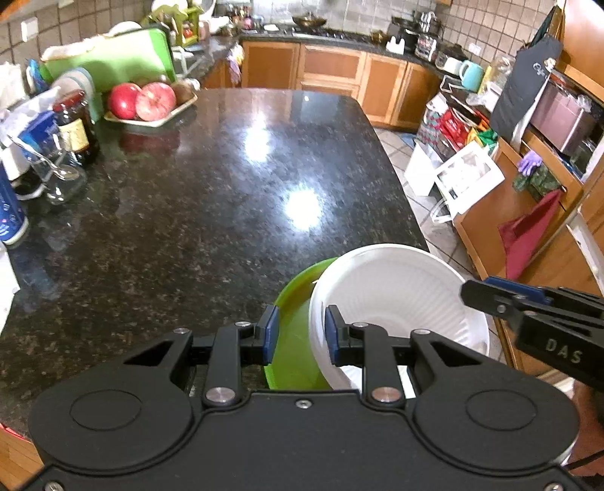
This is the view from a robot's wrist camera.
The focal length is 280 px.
Q1. Depth estimate for point 169,244, please.
1) 0.30 m
2) 0.16 m
A1. 1)

Q2. Depth estimate for point 406,312, please.
1) 0.14 m
2) 0.22 m
3) 0.10 m
4) 0.33 m
A2. 2)

Q3. Depth estimate for point 423,165, please.
1) 8.44 m
2) 1.00 m
3) 4.15 m
4) 2.04 m
A3. 4)

